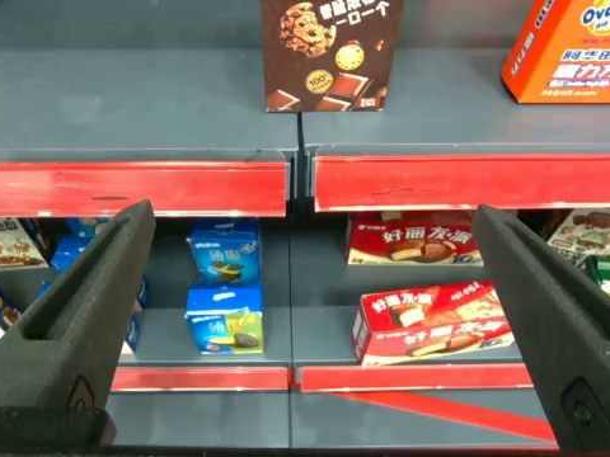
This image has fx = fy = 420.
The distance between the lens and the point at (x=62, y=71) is 12.7 inches.
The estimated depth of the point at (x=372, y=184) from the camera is 10.5 inches.
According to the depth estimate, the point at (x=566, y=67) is 10.6 inches from the camera.
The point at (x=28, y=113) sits 11.3 inches from the camera.
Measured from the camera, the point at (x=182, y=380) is 21.5 inches away.
